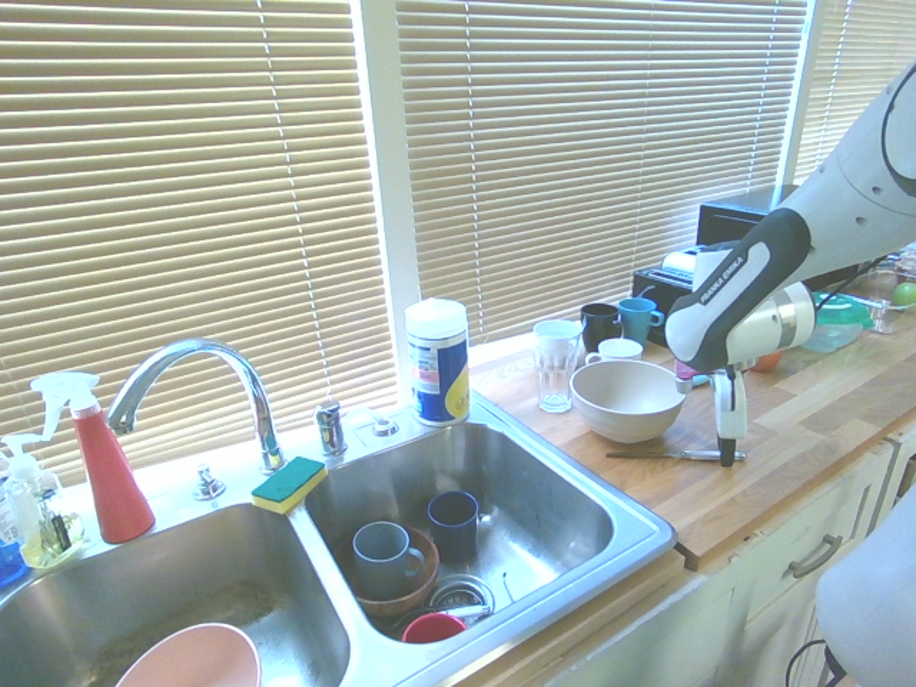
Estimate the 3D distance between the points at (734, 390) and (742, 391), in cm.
0.9
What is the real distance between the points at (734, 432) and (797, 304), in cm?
19.7
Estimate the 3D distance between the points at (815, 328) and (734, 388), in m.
0.13
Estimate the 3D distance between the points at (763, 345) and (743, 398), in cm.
10.7
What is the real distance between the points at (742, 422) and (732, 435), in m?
0.02
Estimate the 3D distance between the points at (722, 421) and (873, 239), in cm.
34.0
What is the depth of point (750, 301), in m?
0.58
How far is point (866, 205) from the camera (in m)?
0.47
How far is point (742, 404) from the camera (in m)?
0.75
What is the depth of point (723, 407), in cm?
76.3
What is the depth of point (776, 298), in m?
0.67
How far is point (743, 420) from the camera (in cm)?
75.9
